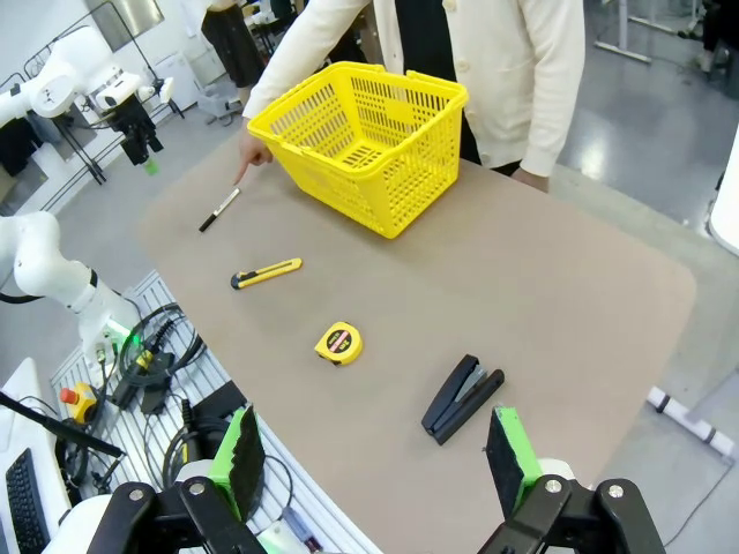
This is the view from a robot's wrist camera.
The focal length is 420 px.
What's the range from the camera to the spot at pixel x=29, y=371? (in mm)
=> 947
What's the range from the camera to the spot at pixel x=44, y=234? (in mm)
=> 707
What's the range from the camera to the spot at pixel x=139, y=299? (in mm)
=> 1043
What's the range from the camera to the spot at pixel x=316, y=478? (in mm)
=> 517
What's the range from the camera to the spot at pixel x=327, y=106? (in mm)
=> 825
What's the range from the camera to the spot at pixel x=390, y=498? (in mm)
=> 477
